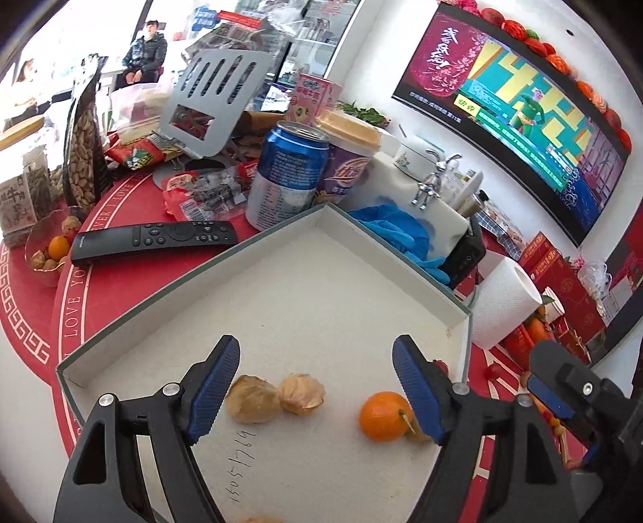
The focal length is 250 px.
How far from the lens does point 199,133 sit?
0.22 m

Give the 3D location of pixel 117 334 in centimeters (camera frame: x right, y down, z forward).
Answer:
(-11.3, 3.4, 10.5)

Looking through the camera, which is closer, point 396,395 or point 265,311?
point 396,395

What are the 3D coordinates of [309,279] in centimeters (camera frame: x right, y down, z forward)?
(-0.6, 0.4, 22.4)

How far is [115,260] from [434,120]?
1.89 meters

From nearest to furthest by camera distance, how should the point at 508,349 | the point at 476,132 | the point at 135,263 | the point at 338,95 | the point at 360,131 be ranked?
the point at 135,263, the point at 360,131, the point at 338,95, the point at 508,349, the point at 476,132

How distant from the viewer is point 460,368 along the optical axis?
17.7 cm

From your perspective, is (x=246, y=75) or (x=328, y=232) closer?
(x=246, y=75)

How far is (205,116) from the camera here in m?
0.22

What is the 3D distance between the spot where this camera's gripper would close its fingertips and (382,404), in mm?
61

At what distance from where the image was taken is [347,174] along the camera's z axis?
24.9 cm

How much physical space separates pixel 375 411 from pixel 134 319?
0.15 metres

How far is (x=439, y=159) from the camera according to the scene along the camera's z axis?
22.9cm

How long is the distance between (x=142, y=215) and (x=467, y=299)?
394 mm

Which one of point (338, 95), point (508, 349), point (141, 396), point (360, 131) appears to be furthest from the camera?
point (508, 349)

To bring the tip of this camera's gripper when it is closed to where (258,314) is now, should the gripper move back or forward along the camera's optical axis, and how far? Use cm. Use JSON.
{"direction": "forward", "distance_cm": 5.0}

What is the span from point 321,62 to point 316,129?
6.142 ft

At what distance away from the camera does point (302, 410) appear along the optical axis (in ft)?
0.40

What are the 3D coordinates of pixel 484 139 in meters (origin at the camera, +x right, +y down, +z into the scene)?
(1.156, -0.925, 1.210)

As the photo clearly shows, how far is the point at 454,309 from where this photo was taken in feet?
0.78

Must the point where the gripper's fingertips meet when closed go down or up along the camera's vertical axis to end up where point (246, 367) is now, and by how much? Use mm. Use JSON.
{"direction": "down", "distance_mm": 26}

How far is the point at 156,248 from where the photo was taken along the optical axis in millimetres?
169

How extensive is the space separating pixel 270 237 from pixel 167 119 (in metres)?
0.24

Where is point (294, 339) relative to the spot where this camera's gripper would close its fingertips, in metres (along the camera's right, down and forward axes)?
(-0.015, 0.012, 0.046)

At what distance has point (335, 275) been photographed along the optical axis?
241mm

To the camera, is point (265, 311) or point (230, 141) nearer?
point (265, 311)

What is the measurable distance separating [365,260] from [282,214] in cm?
10.5
